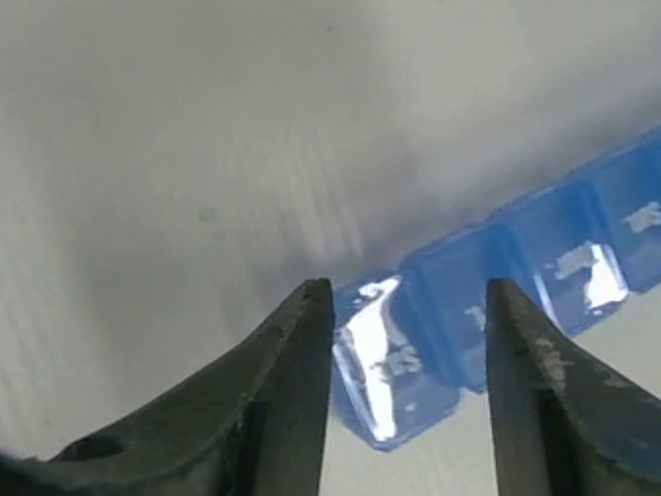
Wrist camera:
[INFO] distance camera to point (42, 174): 18.1 cm
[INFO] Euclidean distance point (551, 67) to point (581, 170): 3.3 cm
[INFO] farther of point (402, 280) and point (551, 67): point (551, 67)
